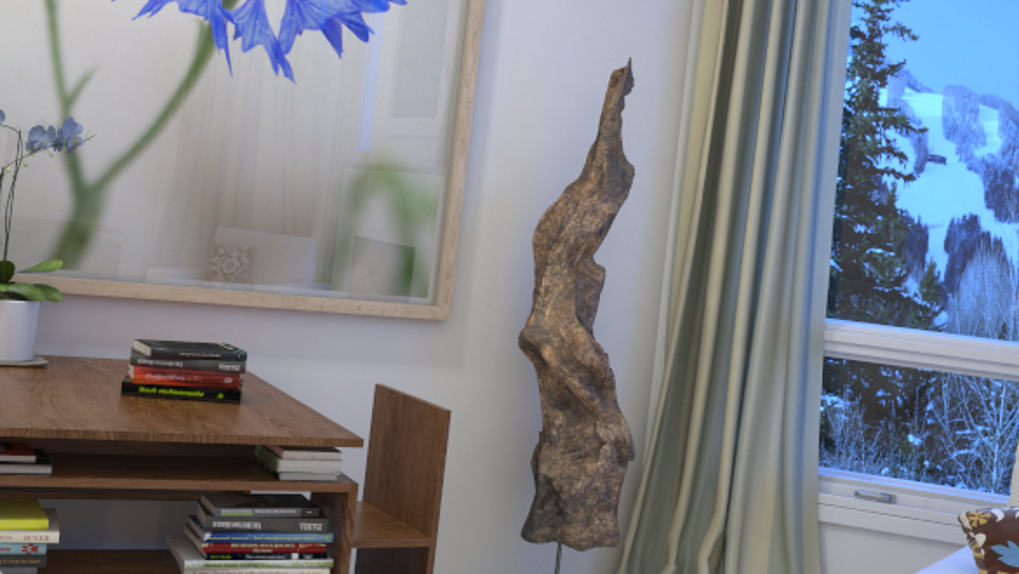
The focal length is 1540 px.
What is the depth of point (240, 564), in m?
2.622
